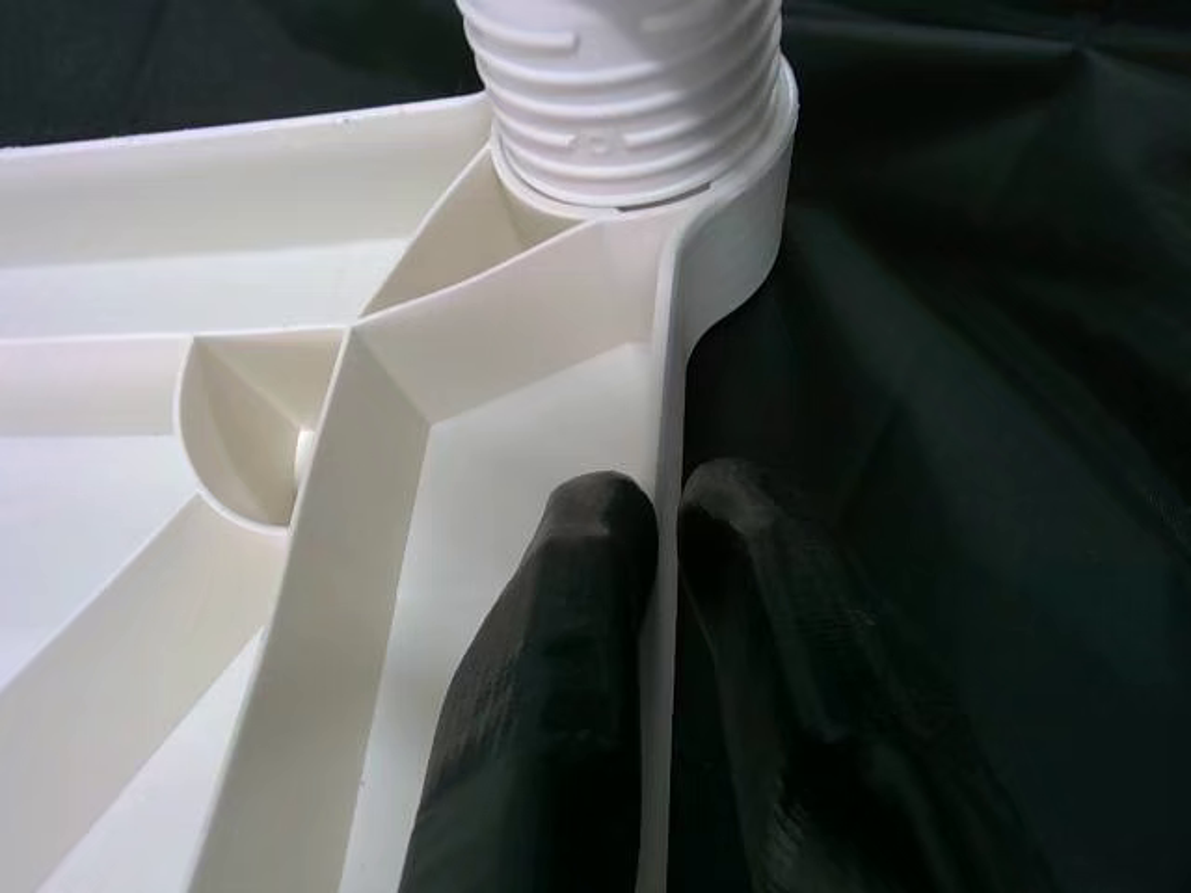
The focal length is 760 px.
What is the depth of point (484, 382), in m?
0.17
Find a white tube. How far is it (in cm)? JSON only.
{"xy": [626, 101], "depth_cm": 12.4}
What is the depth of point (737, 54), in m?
0.12
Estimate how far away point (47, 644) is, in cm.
12.3
